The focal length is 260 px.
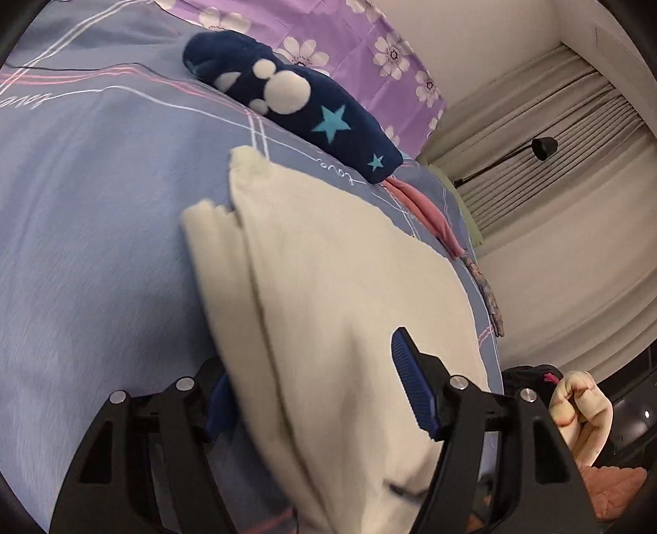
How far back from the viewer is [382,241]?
25.8cm

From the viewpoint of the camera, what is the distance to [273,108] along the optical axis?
29.1 cm

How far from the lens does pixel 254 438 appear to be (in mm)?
83

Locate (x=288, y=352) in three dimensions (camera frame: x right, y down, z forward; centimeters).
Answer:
(-1.7, 3.7, 10.7)

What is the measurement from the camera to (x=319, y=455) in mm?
89

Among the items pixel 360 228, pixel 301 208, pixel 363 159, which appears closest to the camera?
pixel 301 208

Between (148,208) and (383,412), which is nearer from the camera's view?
(148,208)

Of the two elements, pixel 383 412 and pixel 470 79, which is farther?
pixel 470 79

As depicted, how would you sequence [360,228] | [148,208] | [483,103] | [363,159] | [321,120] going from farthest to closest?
[483,103]
[363,159]
[321,120]
[360,228]
[148,208]

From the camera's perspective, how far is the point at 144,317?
0.272 feet

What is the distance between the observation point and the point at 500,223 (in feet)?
3.962

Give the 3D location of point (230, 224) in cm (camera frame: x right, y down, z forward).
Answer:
(-5.0, -2.2, 12.2)

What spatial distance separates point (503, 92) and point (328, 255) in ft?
6.401

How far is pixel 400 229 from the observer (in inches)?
13.02

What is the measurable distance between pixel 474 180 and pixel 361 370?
62.37 inches

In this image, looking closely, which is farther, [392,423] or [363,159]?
[363,159]

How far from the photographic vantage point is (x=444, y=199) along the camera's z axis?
38.04 inches

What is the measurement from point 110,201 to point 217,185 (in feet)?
0.230

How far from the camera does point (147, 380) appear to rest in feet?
0.237

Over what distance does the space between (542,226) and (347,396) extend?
1.547 m

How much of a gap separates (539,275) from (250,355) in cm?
153.8

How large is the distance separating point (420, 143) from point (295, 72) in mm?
1225

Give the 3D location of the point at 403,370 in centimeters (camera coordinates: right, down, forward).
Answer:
(3.2, 4.4, 9.9)
